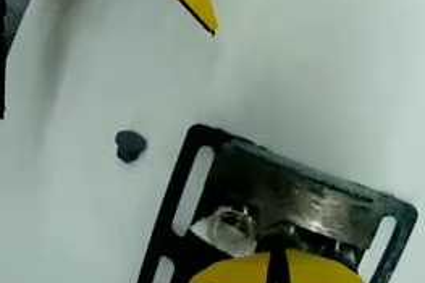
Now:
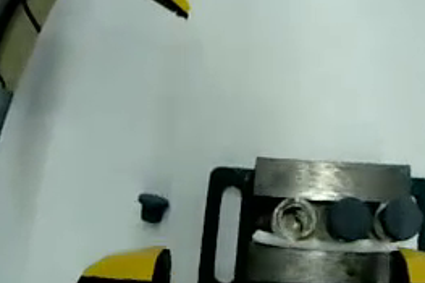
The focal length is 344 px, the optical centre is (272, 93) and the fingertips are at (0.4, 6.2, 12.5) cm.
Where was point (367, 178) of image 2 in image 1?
[330, 209]
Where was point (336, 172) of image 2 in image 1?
[298, 193]
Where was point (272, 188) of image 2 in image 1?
[231, 186]
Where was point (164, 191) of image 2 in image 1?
[144, 132]
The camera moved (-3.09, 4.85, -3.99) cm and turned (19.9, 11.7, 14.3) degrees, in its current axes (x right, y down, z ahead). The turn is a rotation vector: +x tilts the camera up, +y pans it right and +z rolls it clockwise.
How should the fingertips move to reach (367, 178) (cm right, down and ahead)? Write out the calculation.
In image 1: (330, 209)
Lens distortion: small
Corrected for the turn = (330, 209) rotated by (-19.9, -11.7, -14.3) degrees = (312, 347)
Disparity in y = 347 - 178 = 169 px
Pixels from centre = 347 - 93 = 254 px
Depth = (focal length * move down - pixels from centre * move ahead) / disparity = (344 * 4.85 - 254 * (-3.99)) / 169 = (1668.4 - (-1013.46)) / 169 = 2681.86 / 169 = 15.9 cm
Right of the camera ≈ 4.6 cm
Down from the camera ≈ 4.1 cm
Offset = (right, down, depth) - fingertips = (4.6, 4.1, 15.9) - (0.4, 6.2, 12.5) = (4.2, -2.1, 3.4) cm
If I closed now, would that point be between the fingertips? no
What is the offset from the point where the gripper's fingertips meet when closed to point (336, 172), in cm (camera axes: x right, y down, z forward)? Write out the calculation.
In image 1: (298, 193)
Lens distortion: small
Corrected for the turn = (298, 193) rotated by (-19.9, -11.7, -14.3) degrees = (271, 340)
Disparity in y = 340 - 172 = 168 px
Pixels from centre = 340 - 93 = 247 px
Depth = (focal length * move down - pixels from centre * move ahead) / disparity = (344 * 4.85 - 247 * (-3.99)) / 168 = (1668.4 - (-985.53)) / 168 = 2653.93 / 168 = 15.8 cm
Right of the camera ≈ 3.1 cm
Down from the camera ≈ 3.7 cm
Offset = (right, down, depth) - fingertips = (3.1, 3.7, 15.8) - (0.4, 6.2, 12.5) = (2.7, -2.5, 3.3) cm
If I closed now, would that point be between the fingertips? no
